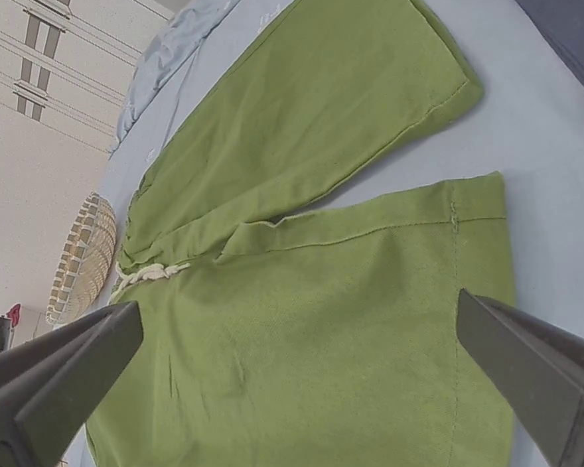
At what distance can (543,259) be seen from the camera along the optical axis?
0.111m

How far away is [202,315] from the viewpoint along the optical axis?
0.233 meters

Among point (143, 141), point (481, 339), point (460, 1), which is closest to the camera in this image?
point (481, 339)

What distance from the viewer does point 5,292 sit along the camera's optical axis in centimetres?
269.7

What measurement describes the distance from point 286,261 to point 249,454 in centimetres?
11.6

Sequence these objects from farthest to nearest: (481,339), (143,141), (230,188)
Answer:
(143,141)
(230,188)
(481,339)

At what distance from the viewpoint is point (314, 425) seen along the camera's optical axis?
16.4cm

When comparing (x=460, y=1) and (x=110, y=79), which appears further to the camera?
(x=110, y=79)

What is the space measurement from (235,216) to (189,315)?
80 mm

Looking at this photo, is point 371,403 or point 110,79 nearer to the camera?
point 371,403

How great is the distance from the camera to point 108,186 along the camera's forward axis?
3.356ft

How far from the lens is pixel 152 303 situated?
340 mm

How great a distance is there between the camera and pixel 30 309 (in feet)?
9.151

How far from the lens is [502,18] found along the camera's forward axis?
13.8 cm

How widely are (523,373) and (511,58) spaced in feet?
0.464

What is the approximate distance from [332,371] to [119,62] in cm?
184.8

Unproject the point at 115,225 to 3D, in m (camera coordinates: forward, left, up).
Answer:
(0.652, 0.353, 0.004)

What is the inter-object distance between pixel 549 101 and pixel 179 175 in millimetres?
379

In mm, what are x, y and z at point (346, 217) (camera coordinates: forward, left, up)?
(169, -27, 7)

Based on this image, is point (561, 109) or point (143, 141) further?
point (143, 141)

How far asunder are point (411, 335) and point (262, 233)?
116 mm

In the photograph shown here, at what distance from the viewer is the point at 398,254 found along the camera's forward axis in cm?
14.0

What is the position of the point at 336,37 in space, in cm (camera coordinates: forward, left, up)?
(25.0, -3.8, 15.9)
